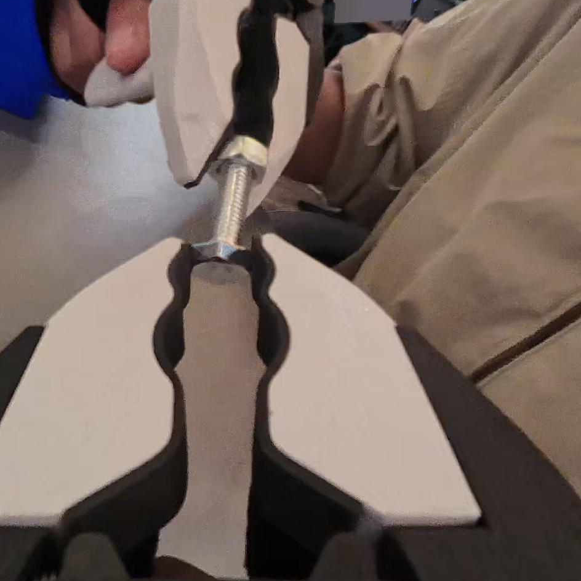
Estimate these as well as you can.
Which has more distance from the camera: point (366, 40) or point (162, 431)?
point (366, 40)
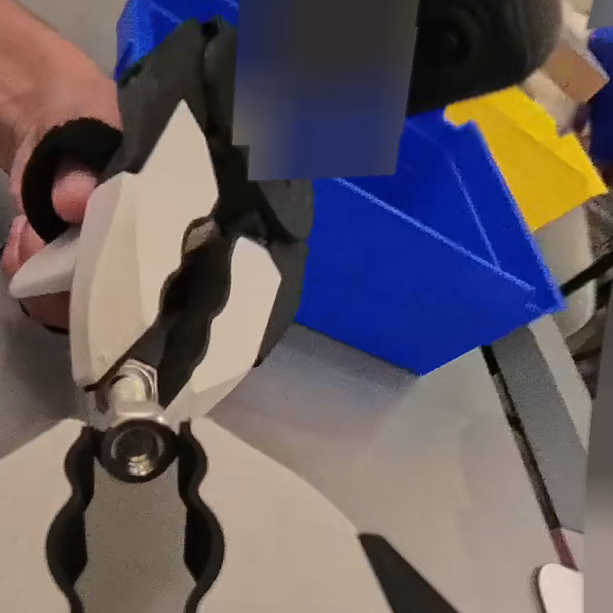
Which has more distance from the camera: point (254, 385) or point (583, 230)?
point (583, 230)
